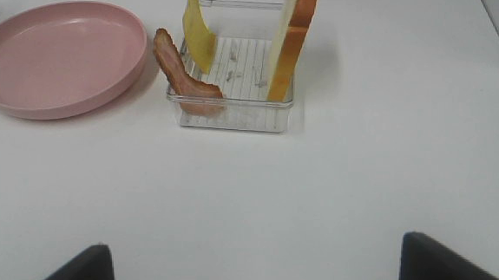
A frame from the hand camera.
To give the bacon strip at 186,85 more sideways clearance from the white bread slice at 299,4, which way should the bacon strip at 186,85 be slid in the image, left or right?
left
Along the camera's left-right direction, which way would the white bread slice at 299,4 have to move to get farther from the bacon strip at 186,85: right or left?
right
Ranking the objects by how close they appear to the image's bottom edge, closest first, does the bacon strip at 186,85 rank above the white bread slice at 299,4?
yes
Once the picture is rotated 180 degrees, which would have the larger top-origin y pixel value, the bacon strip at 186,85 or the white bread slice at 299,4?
the white bread slice
